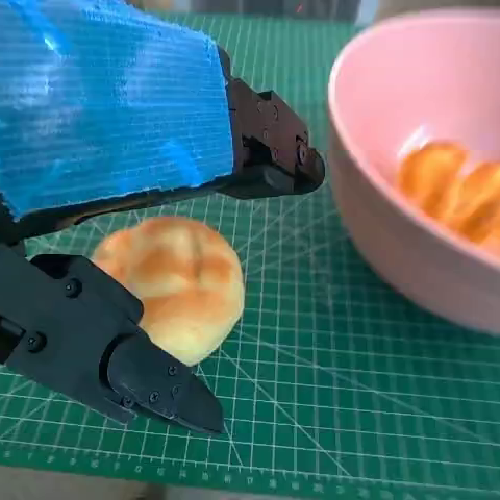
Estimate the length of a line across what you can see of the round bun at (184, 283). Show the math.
True span ~ 6.9 cm
Edges: (139, 223), (225, 339)
Apparent span = sqrt((225 - 139)**2 + (339 - 223)**2) = 144 px
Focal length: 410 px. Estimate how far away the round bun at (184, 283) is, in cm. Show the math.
Depth = focal length * true span / apparent span = 410 * 6.9 / 144 = 19.6 cm
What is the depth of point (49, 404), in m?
0.189
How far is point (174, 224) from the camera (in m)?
0.199
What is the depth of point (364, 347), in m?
0.211
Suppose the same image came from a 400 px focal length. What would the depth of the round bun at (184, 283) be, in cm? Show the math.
Depth = focal length * true span / apparent span = 400 * 6.9 / 144 = 19.2 cm
